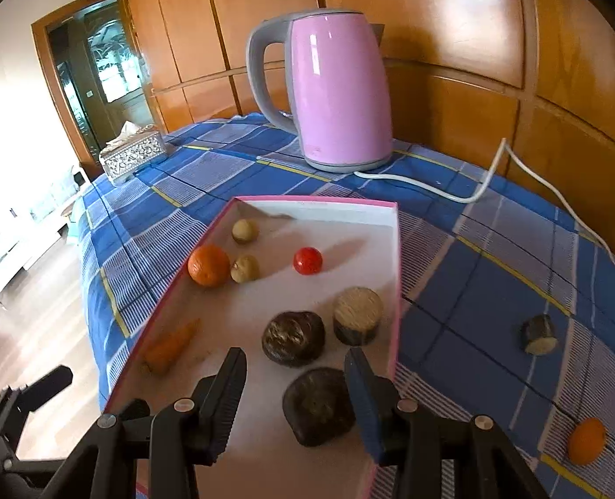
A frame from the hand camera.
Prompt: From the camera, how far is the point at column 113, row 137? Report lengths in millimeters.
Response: 3032 millimeters.

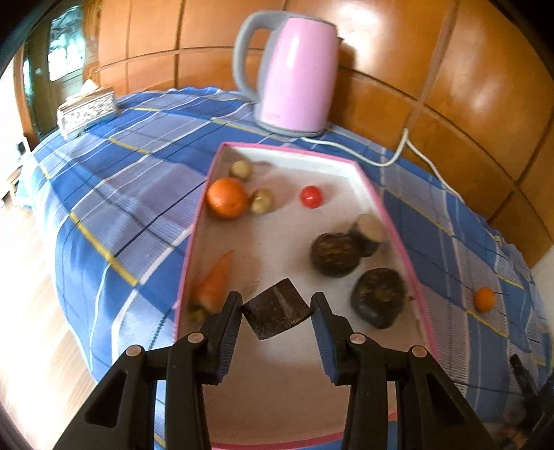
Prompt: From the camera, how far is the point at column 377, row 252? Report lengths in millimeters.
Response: 207 millimeters.

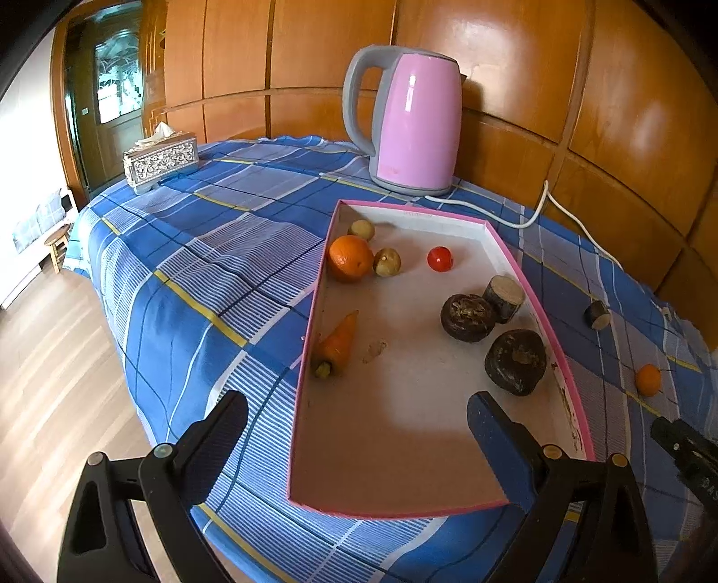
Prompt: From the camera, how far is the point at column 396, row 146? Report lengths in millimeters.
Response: 353 millimeters.

